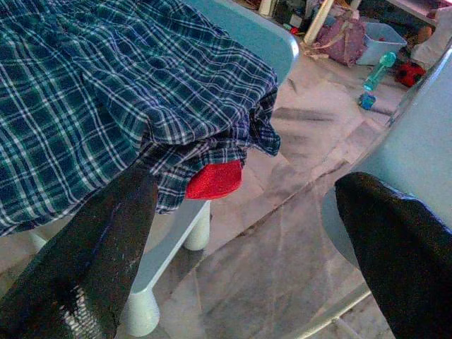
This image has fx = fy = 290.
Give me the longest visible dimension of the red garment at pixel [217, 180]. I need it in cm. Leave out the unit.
4.6

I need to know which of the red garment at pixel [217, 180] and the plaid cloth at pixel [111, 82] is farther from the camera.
red garment

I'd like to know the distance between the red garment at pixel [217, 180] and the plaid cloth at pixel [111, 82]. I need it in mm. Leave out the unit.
107

